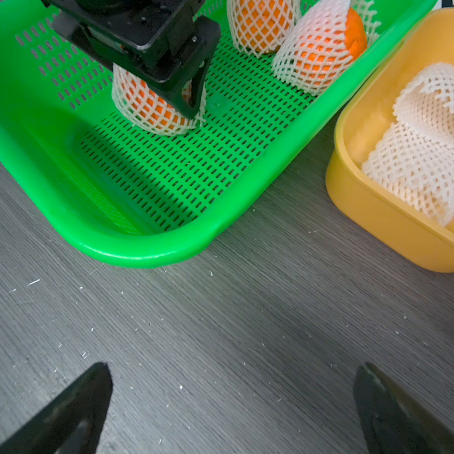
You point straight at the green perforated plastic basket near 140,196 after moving 9.6cm left and 0.4cm up.
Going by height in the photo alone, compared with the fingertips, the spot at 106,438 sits lower.
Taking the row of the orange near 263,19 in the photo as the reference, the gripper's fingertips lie below it.
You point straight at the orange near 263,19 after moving 2.7cm right and 15.4cm up.
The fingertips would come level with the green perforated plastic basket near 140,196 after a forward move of 17.2cm.
